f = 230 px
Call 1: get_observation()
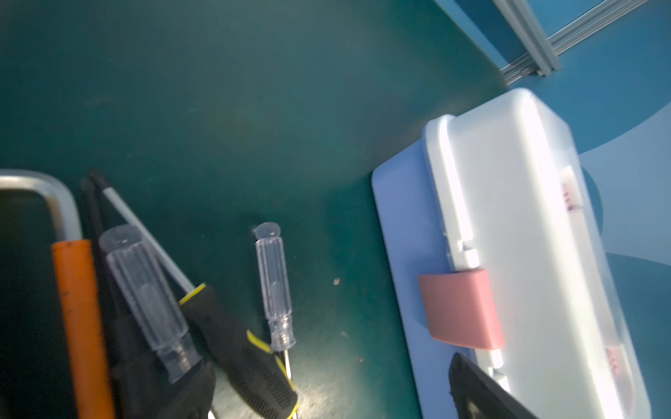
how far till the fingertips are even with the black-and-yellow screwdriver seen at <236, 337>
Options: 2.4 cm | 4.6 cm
2.4 cm
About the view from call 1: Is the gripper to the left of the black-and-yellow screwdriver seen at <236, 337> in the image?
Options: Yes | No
No
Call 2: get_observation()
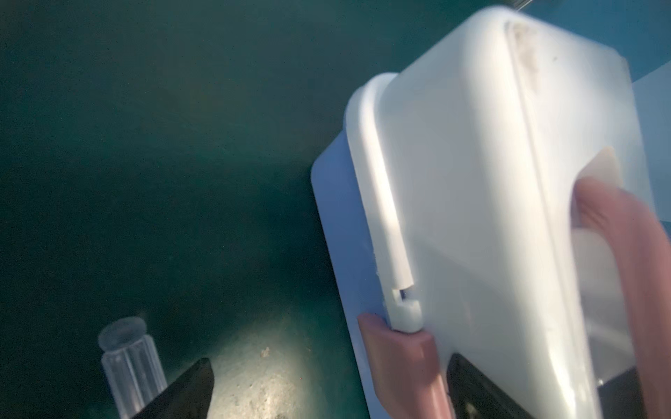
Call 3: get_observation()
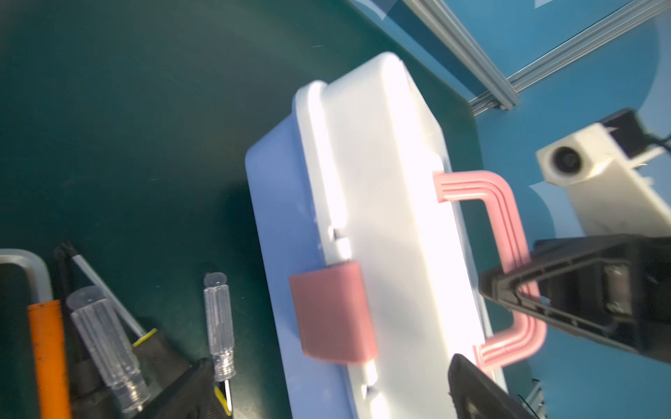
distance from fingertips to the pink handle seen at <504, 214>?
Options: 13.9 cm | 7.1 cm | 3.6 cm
13.9 cm
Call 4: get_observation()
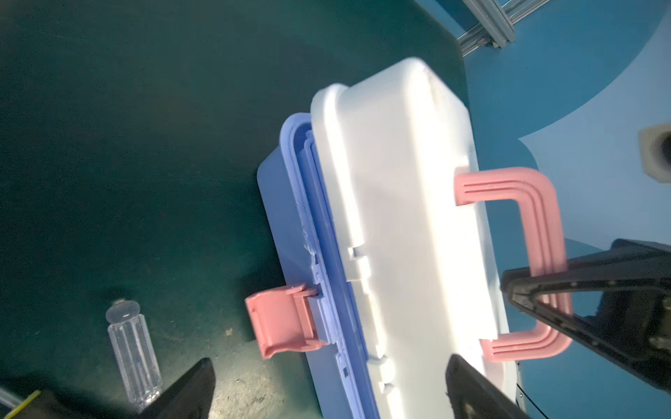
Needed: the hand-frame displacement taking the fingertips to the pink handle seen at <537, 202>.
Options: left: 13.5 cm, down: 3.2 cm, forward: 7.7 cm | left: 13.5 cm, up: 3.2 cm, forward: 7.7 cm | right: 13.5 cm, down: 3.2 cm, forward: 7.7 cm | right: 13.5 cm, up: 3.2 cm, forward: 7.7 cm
right: 13.5 cm, up: 3.2 cm, forward: 7.7 cm
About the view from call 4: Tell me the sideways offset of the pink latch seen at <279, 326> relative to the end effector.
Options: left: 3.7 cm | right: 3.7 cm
left: 3.7 cm
